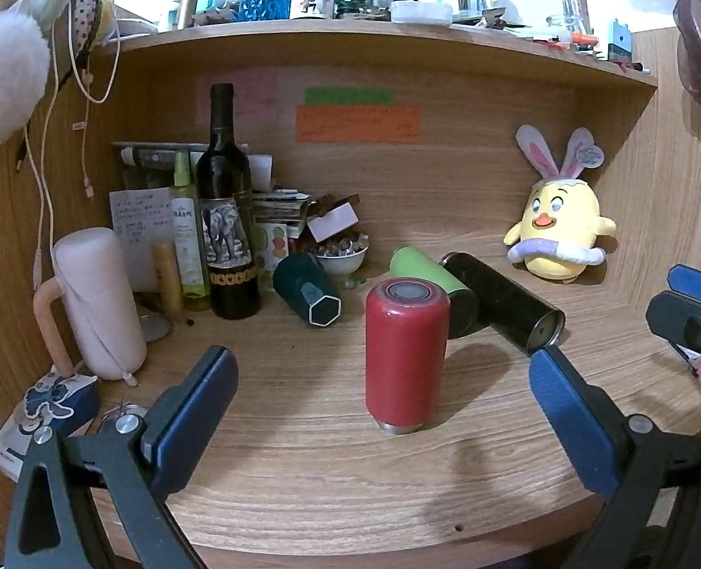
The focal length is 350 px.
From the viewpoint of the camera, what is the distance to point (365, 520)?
20.7cm

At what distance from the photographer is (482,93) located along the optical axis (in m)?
0.514

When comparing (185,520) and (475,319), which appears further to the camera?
(475,319)

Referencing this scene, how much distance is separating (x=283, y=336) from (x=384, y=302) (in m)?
0.223

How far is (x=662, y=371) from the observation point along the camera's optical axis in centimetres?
29.3

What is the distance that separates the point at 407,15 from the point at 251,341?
40.0cm

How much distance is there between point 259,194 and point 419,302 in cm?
32.8

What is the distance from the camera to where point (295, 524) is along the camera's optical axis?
203mm

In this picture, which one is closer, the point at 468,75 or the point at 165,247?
the point at 165,247

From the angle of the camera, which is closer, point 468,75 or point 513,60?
point 513,60

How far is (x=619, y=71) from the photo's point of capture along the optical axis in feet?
0.980

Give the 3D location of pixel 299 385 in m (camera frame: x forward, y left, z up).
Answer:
(0.344, 0.053, -0.102)

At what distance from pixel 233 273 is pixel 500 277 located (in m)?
0.337

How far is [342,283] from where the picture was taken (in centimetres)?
54.1

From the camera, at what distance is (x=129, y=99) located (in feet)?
1.303

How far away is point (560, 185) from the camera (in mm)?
491

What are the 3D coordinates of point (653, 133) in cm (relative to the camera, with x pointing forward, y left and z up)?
(34.1, -44.7, 21.4)

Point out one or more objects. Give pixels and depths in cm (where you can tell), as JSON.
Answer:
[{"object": "black cup", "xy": [503, 302], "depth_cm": 38.3}, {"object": "pink case", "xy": [97, 302], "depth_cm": 27.5}, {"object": "dark teal cup", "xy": [308, 289], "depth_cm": 42.4}, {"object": "green cup", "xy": [430, 273]}, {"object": "small bowl", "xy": [341, 263], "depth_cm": 52.4}, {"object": "wooden desk", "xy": [327, 481], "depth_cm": 23.9}]
